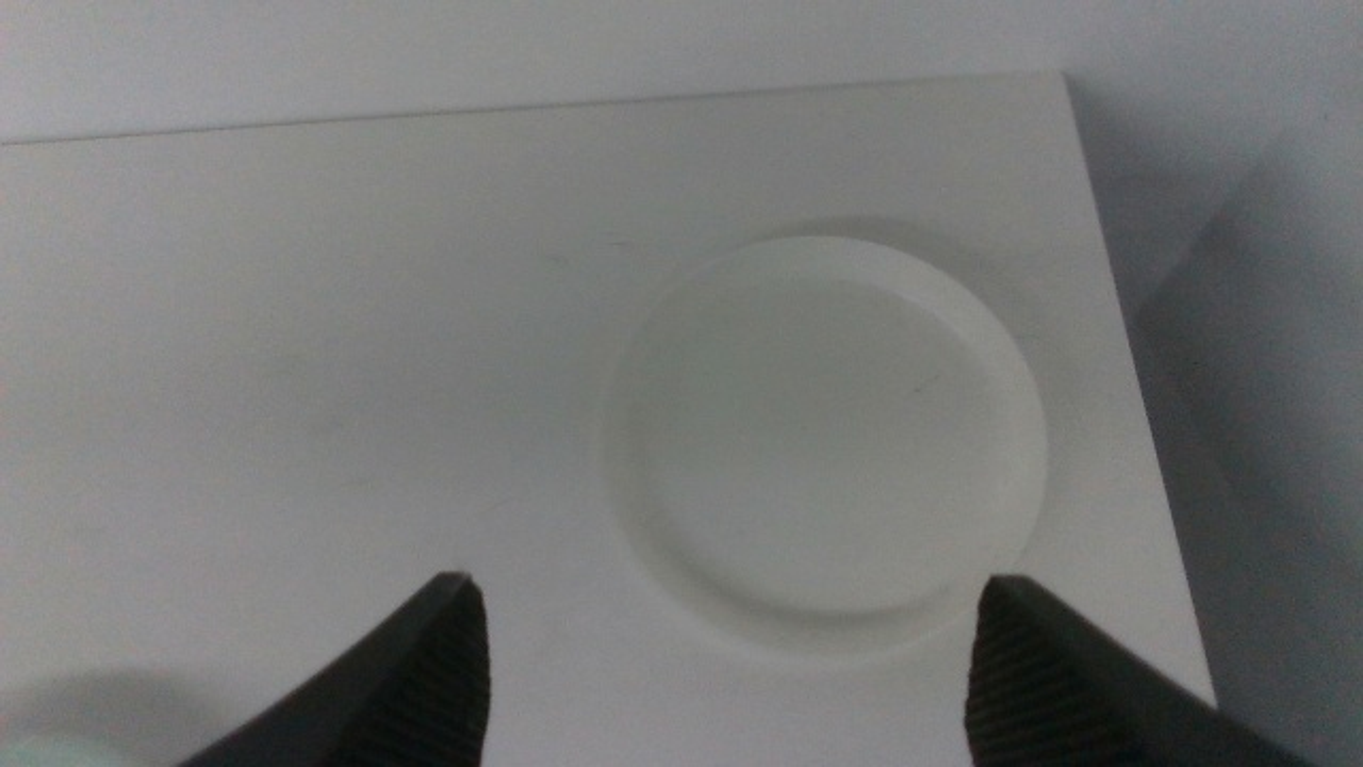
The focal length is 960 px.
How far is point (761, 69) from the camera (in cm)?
47.8
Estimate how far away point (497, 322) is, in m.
0.45
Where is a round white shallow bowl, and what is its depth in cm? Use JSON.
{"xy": [825, 429], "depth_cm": 41.1}
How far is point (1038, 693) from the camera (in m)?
0.10
